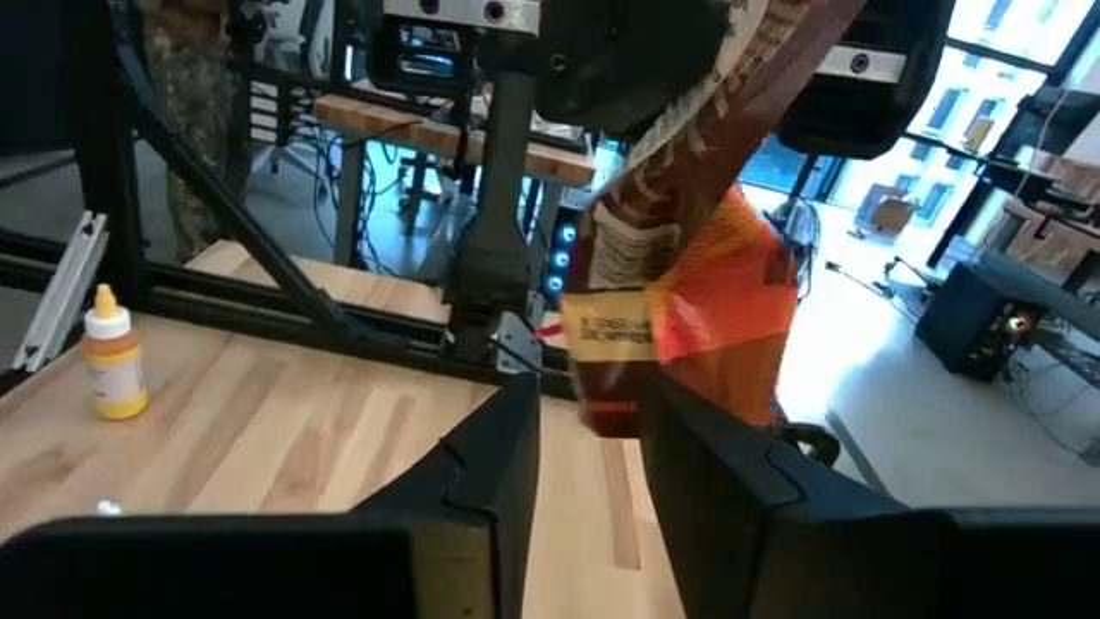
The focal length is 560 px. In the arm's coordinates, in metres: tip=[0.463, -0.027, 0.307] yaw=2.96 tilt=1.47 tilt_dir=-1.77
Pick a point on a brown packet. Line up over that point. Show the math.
Brown packet: pixel (690, 258)
Spot straight below the gripper: (601, 400)
Offset right in the picture: about 0.011 m
Offset up in the picture: about 0.010 m
Picture right, in the arm's axes = (cos(yaw), sin(yaw)) = (cos(2.96), sin(2.96)) = (-0.984, 0.181)
Picture up, in the arm's axes = (-sin(yaw), cos(yaw)) = (-0.181, -0.984)
Move = offset right * picture right + offset up * picture up = 0.011 * (-0.984, 0.181) + 0.010 * (-0.181, -0.984) = (-0.013, -0.008) m
Goal = tip + move = (0.463, -0.027) + (-0.013, -0.008) = (0.450, -0.035) m
Length of the move = sqrt((-0.013)^2 + (-0.008)^2) = 0.015 m
Lined up before moving (within 0.02 m)? 0.015 < 0.02, so yes
